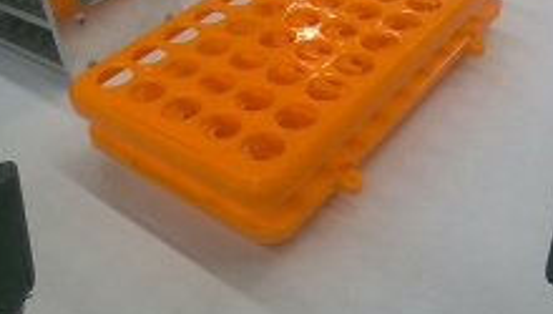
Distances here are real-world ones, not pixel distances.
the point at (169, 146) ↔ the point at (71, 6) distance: 5.6 inches.
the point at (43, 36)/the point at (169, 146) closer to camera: The point at (169, 146).
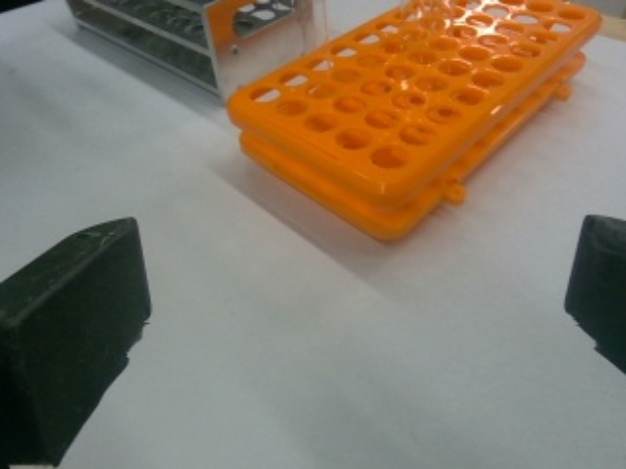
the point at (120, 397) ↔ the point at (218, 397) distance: 1.6 inches.
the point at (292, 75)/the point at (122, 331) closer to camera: The point at (122, 331).
